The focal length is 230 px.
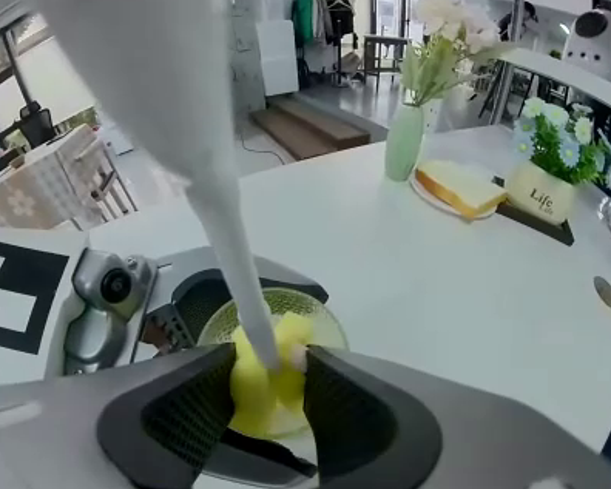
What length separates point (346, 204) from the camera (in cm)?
34.9

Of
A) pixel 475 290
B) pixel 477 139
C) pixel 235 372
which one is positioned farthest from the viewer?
pixel 477 139

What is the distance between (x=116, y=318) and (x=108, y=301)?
0.011 metres

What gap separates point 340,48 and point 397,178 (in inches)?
139.84

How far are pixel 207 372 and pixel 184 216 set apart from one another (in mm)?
323

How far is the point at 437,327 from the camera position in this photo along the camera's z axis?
0.215 m

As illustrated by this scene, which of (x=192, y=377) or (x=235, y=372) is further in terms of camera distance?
(x=235, y=372)

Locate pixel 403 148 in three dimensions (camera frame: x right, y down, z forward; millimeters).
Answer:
(159, -151, 348)

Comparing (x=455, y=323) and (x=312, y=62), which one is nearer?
(x=455, y=323)

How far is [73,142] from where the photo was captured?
2.896 feet

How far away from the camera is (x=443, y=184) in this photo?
330mm

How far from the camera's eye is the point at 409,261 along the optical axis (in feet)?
0.894

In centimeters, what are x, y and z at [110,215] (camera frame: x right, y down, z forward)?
(-128.6, -18.8, 122.1)

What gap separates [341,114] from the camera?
7.162 feet

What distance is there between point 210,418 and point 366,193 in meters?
0.354

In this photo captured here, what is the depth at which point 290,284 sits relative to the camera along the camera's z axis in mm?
146

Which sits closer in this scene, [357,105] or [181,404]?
[181,404]

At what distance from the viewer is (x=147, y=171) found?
6.943 ft

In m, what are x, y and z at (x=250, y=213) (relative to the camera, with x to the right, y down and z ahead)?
(-0.083, -0.047, 0.343)

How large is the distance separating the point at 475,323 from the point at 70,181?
161.0 centimetres

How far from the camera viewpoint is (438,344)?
20.3cm

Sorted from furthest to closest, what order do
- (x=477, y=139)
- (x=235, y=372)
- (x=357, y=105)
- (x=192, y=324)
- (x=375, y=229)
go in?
(x=357, y=105) > (x=477, y=139) > (x=375, y=229) > (x=192, y=324) > (x=235, y=372)

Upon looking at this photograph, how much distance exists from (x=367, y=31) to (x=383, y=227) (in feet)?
14.404
